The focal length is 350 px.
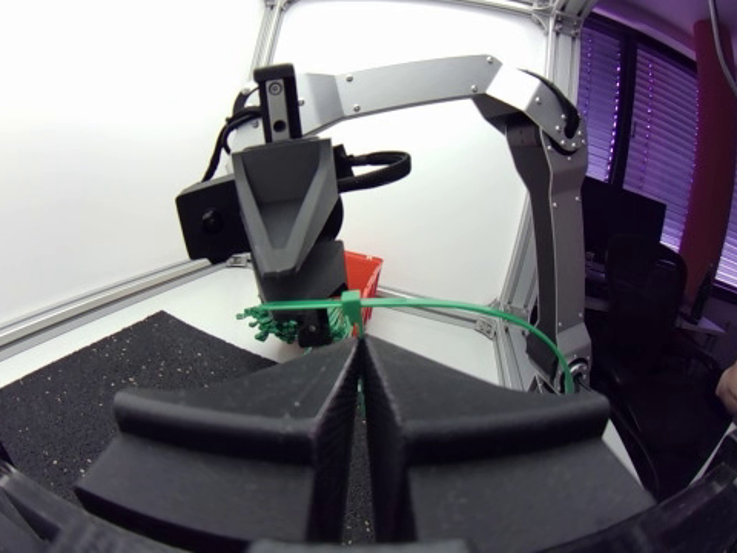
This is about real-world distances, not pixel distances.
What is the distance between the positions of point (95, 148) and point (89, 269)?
0.714 feet

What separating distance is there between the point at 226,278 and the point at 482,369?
1.967 ft

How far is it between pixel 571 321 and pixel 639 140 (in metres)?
2.470

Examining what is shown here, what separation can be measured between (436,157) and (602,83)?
2.215 meters

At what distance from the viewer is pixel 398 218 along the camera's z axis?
78.7 cm

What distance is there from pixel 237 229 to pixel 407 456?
0.186 meters

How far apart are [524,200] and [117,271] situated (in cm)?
85.9

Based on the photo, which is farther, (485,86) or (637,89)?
(637,89)

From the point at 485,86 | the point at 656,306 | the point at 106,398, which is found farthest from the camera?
the point at 656,306

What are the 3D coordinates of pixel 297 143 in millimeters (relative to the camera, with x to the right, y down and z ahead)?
(-35, -64, 157)

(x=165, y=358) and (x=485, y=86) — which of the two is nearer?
(x=485, y=86)

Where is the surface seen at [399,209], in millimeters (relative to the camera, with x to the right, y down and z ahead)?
(72, -152, 781)

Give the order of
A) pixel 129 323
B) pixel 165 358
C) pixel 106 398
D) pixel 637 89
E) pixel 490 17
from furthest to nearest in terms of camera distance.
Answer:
pixel 637 89, pixel 490 17, pixel 129 323, pixel 165 358, pixel 106 398

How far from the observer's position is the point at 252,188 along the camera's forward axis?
6.19 inches

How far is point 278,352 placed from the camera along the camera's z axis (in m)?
0.528

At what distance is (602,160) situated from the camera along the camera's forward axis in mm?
1987

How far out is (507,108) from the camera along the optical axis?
25.1 centimetres

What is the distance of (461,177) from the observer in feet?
2.384

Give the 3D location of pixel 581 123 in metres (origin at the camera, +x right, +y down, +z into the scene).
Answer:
(0.193, -0.133, 0.248)

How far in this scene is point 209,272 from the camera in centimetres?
79.2

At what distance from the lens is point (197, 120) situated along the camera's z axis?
652mm

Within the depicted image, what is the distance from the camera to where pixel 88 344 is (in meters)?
0.385

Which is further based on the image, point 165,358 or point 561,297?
point 165,358
